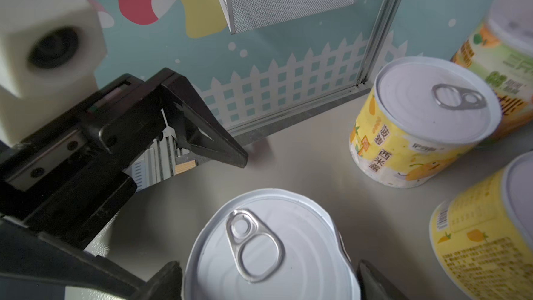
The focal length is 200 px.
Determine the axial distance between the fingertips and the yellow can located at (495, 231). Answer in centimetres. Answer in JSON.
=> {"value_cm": 1.4}
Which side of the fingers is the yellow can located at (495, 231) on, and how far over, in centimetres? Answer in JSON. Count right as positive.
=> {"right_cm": 11.7}
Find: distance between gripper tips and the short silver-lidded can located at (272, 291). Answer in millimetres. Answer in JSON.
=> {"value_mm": 9}
